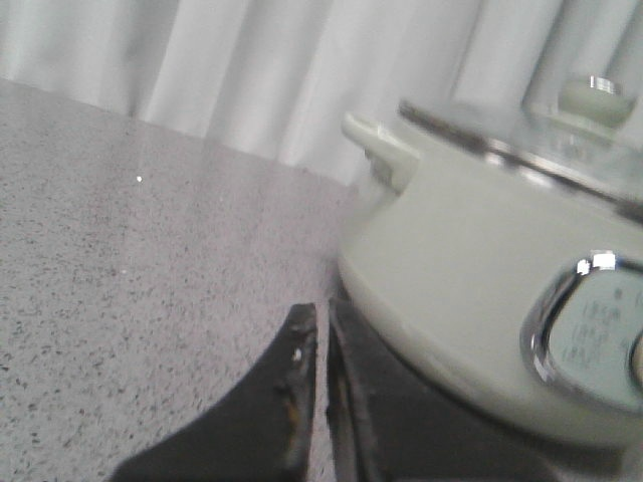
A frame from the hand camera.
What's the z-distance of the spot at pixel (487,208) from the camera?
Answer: around 25.7 cm
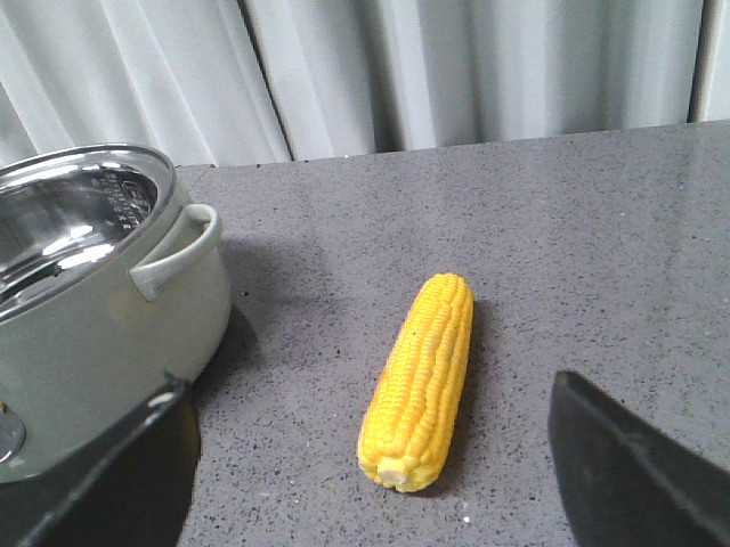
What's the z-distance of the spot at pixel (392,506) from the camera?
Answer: around 31.1 cm
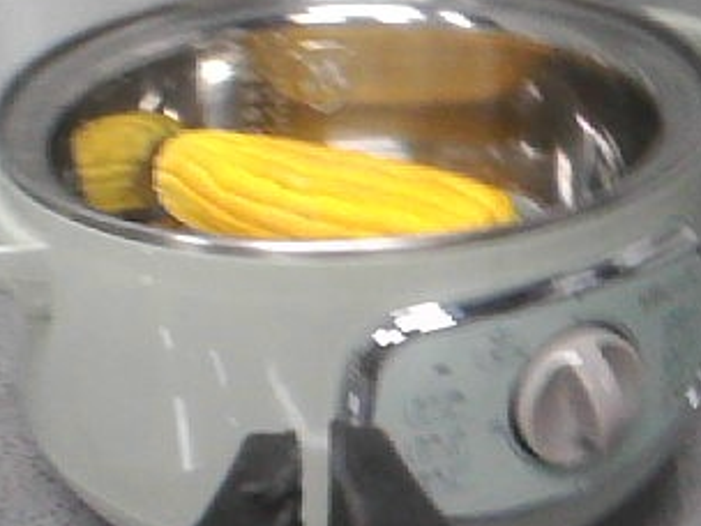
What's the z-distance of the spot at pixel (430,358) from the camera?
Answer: around 29.0 cm
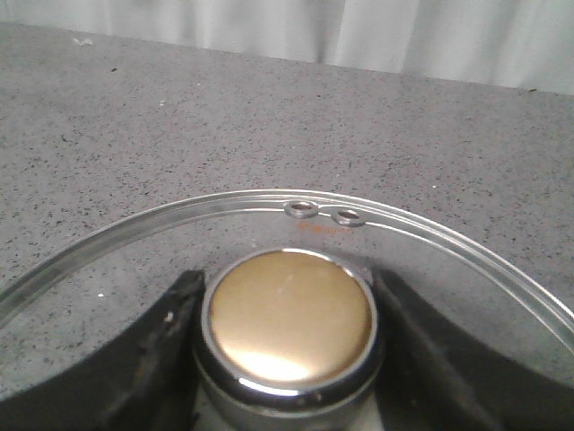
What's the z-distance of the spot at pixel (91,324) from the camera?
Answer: around 18.6 cm
